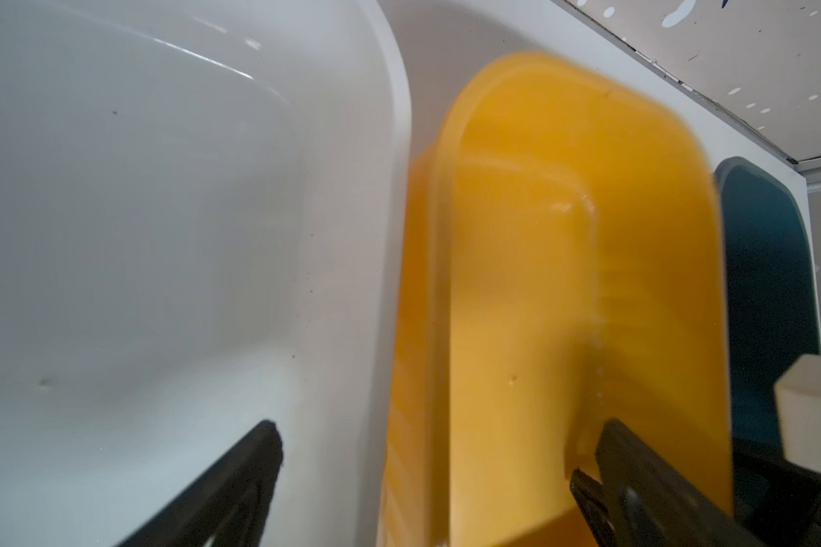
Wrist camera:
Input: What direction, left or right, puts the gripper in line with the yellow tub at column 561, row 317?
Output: right
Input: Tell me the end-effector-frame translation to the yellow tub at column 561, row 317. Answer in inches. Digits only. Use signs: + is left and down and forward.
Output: [-3.1, +1.6, +4.0]
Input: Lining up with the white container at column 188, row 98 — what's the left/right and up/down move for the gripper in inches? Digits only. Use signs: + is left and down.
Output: [+3.4, -3.1]
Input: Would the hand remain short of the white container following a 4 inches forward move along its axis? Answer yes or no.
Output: no
